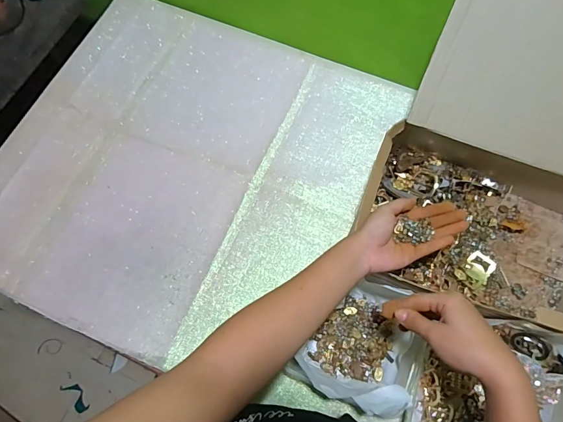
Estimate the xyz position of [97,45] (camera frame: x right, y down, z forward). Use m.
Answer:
(-0.350, -0.312, 0.723)

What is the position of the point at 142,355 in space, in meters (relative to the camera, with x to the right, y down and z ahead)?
(-0.200, 0.210, 0.524)

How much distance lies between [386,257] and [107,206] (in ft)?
1.49

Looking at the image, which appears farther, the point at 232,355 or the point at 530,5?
the point at 530,5

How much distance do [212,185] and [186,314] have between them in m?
0.21

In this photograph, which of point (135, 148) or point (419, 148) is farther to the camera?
point (135, 148)

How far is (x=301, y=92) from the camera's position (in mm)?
679

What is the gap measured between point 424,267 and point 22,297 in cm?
60.1

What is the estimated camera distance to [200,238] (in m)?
0.59

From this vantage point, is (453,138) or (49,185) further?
(49,185)

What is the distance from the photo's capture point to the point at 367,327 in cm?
51.0

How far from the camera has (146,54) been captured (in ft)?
2.38

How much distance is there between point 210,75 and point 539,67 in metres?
0.52

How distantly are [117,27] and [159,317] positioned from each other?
22.47 inches

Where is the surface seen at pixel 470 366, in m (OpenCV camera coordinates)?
(0.167, 0.139, 0.317)

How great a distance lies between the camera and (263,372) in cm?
34.2

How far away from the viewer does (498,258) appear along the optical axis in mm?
554

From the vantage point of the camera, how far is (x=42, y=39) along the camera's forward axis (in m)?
0.77

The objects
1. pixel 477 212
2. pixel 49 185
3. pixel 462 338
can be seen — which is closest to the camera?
pixel 462 338

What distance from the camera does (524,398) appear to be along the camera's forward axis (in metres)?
0.29

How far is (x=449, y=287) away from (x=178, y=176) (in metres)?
0.45

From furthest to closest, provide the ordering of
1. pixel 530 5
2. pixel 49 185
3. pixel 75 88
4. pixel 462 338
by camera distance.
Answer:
pixel 75 88
pixel 49 185
pixel 530 5
pixel 462 338

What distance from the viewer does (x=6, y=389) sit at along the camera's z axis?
4.219 ft
